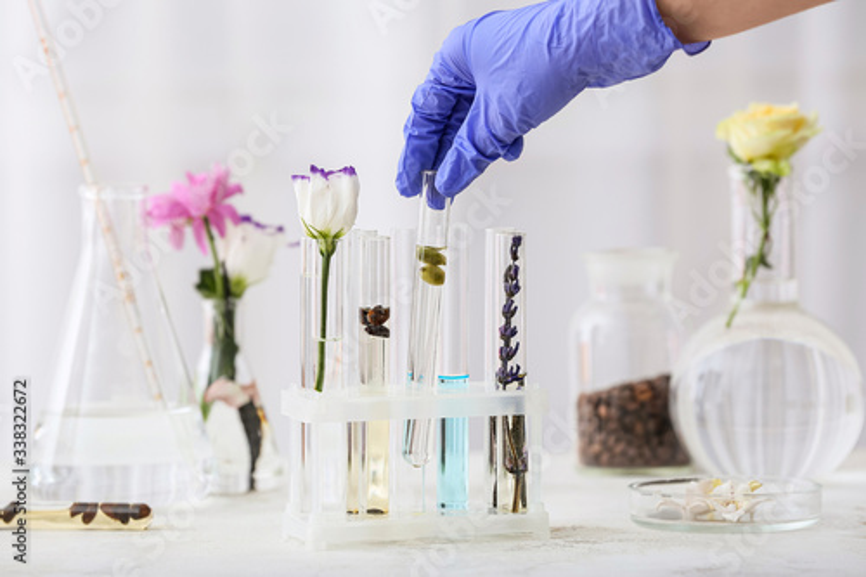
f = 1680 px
The test tube with green seed at (x=425, y=312), length end to end? A rough figure will do. Answer in a sentence.
The longest measurement of the test tube with green seed at (x=425, y=312) is around 15 centimetres.

Please compute the straight-line distance between the test tube with white flower at (x=323, y=267) and the petri dish at (x=724, y=505). A rough figure will do. Answer in a sentence.
Measured in 3D, the distance from the test tube with white flower at (x=323, y=267) to the petri dish at (x=724, y=505) is 25 centimetres.

The test tube with white flower at (x=323, y=267): how wide? A rough figure will do. Answer in a sentence.
The estimated width of the test tube with white flower at (x=323, y=267) is 2 centimetres.

how long the petri dish at (x=724, y=505) is? A rough figure will do. Answer in a sentence.
Judging from the image, the petri dish at (x=724, y=505) is about 10 centimetres long.

Guess how far the lavender sprig at (x=511, y=378) is from the lens. A rough figure will do. Answer in a sentence.
Seen from the camera, the lavender sprig at (x=511, y=378) lies at a depth of 87 centimetres.

Check the length of the lavender sprig at (x=511, y=378). A rough figure will do. Answer in a sentence.
The longest side of the lavender sprig at (x=511, y=378) is approximately 14 centimetres.

For the lavender sprig at (x=511, y=378), is its width over 3 centimetres? (Y/N)
N

